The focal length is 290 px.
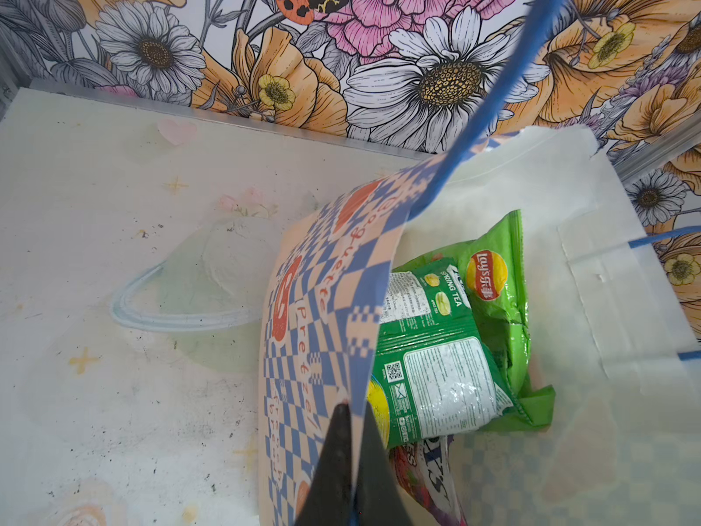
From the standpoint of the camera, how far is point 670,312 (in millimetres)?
192

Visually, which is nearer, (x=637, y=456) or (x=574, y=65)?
(x=637, y=456)

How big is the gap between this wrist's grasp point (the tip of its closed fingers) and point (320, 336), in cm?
3.0

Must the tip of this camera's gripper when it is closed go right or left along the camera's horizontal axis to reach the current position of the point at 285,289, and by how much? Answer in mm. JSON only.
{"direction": "left", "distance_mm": 36}

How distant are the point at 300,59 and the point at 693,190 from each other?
2.782ft

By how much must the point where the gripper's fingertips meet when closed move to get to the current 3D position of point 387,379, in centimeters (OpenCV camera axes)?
(2.6, 3.0, 11.9)

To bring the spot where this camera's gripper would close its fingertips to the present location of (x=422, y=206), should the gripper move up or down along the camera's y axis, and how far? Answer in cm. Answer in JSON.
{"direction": "up", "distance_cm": 6.4}

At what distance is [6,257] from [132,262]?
113mm

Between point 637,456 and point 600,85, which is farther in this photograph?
point 600,85

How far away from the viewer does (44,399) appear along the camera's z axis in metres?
0.28

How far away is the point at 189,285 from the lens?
356 millimetres

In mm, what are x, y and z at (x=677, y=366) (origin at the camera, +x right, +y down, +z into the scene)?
(204, 60, 184)

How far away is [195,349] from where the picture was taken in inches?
13.04

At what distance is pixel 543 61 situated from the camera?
0.47 metres

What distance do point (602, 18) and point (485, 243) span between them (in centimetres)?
44.8

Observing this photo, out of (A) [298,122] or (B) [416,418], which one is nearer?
(B) [416,418]

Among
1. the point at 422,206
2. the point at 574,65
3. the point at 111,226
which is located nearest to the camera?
the point at 422,206

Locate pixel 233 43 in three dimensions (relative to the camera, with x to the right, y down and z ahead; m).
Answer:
(-0.164, -0.289, 0.407)

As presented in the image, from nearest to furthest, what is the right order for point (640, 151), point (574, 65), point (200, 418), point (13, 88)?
1. point (200, 418)
2. point (13, 88)
3. point (574, 65)
4. point (640, 151)

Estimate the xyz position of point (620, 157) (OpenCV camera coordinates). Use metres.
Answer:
(0.652, -0.239, 0.698)

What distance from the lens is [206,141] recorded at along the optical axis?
1.463 feet

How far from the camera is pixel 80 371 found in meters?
0.29

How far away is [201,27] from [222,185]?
0.20m

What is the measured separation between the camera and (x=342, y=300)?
0.10 metres

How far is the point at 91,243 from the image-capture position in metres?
0.34

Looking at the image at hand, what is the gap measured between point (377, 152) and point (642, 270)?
1.412 feet

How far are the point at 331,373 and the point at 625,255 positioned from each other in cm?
24.6
